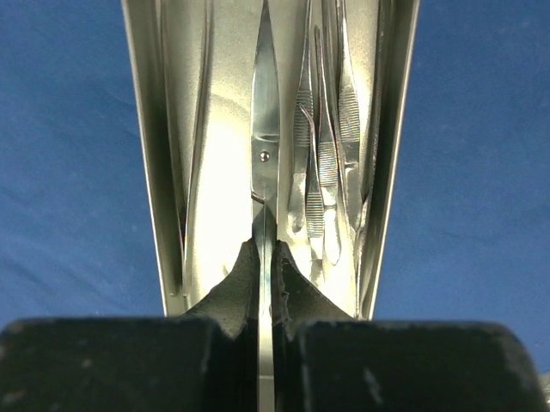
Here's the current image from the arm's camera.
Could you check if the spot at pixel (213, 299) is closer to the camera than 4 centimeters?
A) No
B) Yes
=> A
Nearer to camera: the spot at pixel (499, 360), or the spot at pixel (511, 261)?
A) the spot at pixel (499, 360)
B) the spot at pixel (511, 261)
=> A
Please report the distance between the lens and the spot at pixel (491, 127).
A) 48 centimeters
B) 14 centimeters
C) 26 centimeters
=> B
